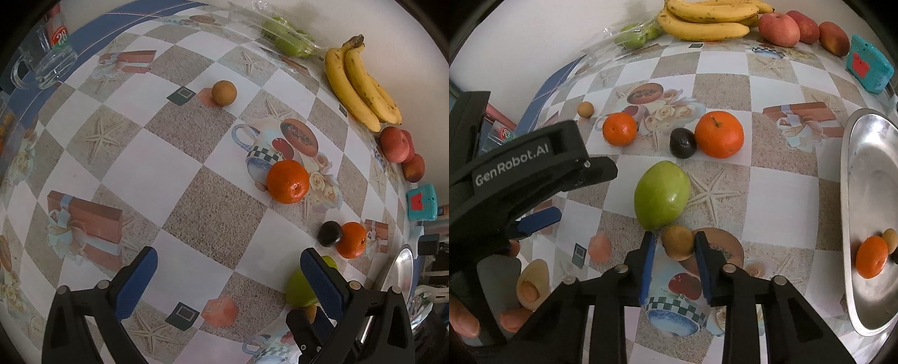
From the lens, the green mango seen at 662,194 is about 11.5 cm away.
Going straight from the dark fruit seen at 682,143 to the surface at 752,248 covers 10.0 cm.
Measured from the camera, the small brown fruit seen at 676,242 is 10.9 cm away.
Given the dark fruit seen at 682,143 and the surface at 752,248, the farther one from the lens is the dark fruit seen at 682,143.
Measured point to point, the surface at 733,152 and the green mango seen at 662,194 are 6.5 cm apart.
The camera sees the surface at 791,70 at a depth of 14.2 cm.
Between the small brown fruit seen at 676,242 and the surface at 683,269, the distance is 3.3 cm.
